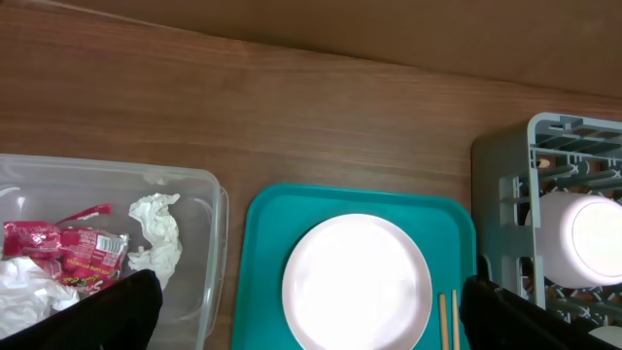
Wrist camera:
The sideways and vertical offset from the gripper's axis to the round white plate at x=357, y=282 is 6 cm to the right and 23 cm down.
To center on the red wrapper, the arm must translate left.
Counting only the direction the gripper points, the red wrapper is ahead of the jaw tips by 21 cm.
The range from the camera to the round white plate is 40 cm.
